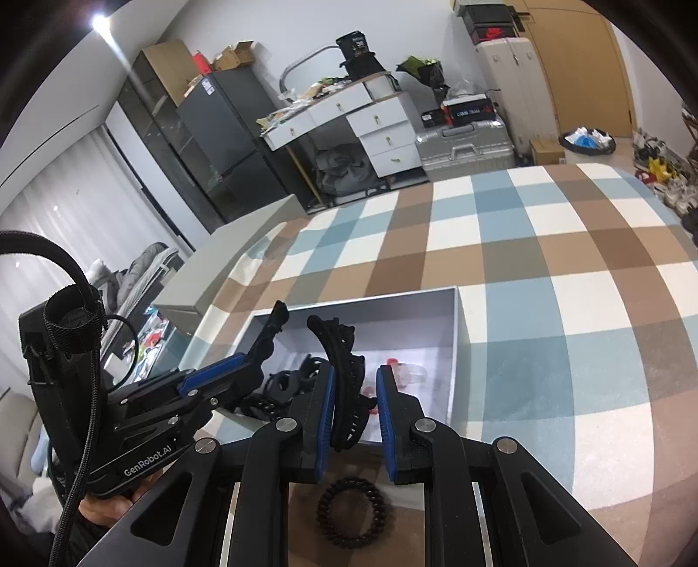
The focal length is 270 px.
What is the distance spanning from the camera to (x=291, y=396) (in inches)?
7.83

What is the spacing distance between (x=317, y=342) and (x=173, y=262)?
1.748 meters

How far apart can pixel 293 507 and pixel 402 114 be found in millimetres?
1652

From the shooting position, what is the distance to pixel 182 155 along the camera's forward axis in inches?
73.15

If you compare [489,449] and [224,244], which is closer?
[489,449]

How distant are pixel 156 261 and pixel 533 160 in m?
2.416

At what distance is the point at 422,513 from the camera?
0.125m

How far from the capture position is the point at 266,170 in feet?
5.759

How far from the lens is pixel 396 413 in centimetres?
8.8

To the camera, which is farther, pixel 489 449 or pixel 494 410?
pixel 494 410

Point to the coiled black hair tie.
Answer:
[349, 517]

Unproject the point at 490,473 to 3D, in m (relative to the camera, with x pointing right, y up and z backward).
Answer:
(0.041, -0.052, -0.062)

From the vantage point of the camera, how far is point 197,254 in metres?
0.697

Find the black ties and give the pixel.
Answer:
[284, 384]

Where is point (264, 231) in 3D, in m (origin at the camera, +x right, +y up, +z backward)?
(-0.195, 0.151, -0.533)

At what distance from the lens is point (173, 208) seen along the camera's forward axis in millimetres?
2409

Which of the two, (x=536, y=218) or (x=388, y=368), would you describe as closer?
(x=388, y=368)

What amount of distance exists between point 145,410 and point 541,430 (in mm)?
272

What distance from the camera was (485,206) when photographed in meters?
0.309
